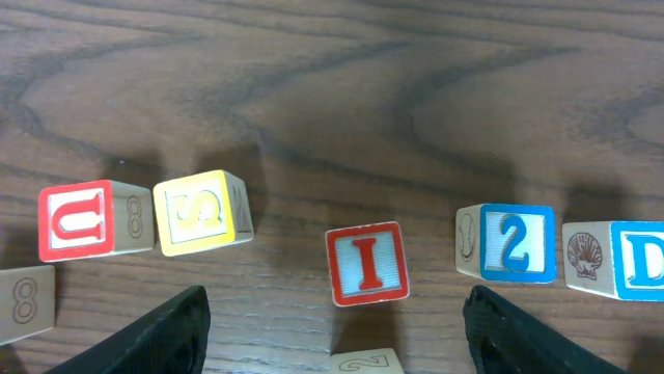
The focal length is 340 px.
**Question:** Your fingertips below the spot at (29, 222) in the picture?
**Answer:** Yes

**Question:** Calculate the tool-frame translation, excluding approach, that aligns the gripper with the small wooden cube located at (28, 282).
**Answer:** Left by 13.4 centimetres, down by 3.0 centimetres

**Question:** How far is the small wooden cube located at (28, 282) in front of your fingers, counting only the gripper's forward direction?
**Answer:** 4.3 centimetres

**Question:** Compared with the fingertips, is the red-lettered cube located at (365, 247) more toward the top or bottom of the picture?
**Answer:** Top

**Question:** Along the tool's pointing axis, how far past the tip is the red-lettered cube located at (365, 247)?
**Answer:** 3.7 centimetres

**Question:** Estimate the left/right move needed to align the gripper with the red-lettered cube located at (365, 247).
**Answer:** Right by 1.3 centimetres

